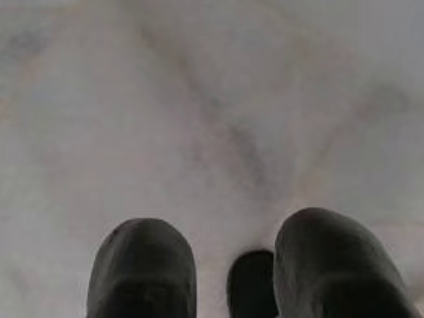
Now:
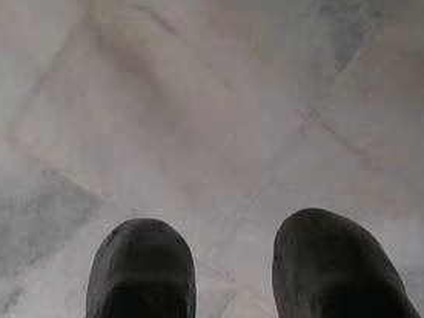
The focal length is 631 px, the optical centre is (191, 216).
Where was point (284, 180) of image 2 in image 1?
[406, 101]
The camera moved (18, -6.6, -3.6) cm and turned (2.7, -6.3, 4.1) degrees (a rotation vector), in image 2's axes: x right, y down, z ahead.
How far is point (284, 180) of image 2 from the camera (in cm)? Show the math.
Match in image 1: (406, 101)
Lens distortion: small
Without the rotation = (406, 101) rotated by (-2.7, 6.3, -4.1) degrees = (476, 109)
Disparity in x = 476 - 284 = 192 px
Pixels from centre = 476 - 191 = 285 px
Depth = (focal length * move right - pixels from centre * move ahead) / disparity = (631 * 18 - 285 * (-3.6)) / 192 = (11358 - (-1026)) / 192 = 12384 / 192 = 64.5 cm
